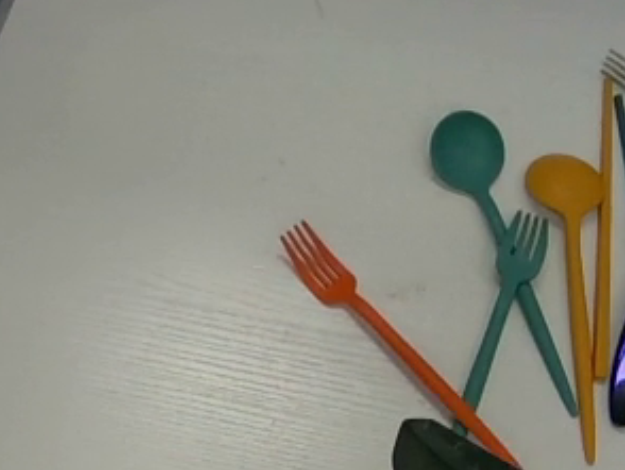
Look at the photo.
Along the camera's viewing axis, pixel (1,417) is 15.9 inches out.
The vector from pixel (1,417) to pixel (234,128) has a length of 8.3 inches.
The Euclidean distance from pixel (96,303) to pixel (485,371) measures 8.1 inches.
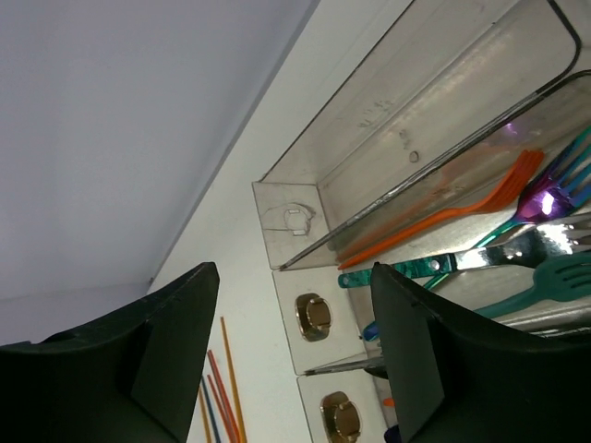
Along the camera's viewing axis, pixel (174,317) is 3.9 inches out.
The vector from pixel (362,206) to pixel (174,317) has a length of 8.6 inches.
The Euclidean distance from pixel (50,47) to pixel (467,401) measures 17.5 inches.
